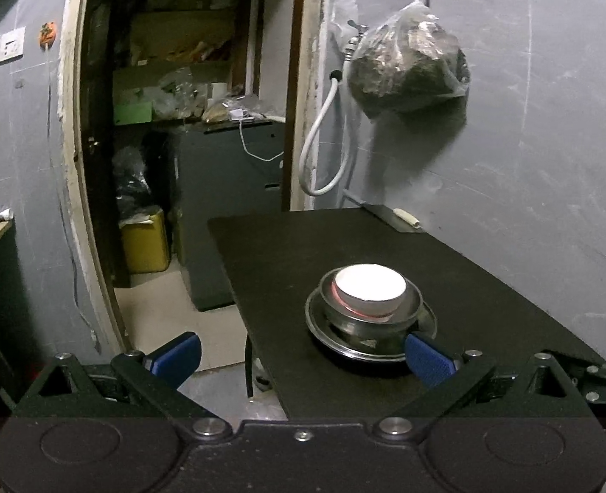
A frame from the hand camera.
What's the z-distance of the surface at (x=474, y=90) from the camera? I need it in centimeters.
52.3 centimetres.
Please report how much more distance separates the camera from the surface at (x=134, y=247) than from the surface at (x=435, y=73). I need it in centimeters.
115.6 centimetres.
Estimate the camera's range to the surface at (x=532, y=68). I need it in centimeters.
38.6 centimetres.
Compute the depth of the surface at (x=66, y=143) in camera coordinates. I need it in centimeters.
65.6 centimetres.
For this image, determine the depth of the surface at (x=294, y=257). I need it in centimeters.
56.5 centimetres.
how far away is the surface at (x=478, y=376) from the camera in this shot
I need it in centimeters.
7.5 centimetres.
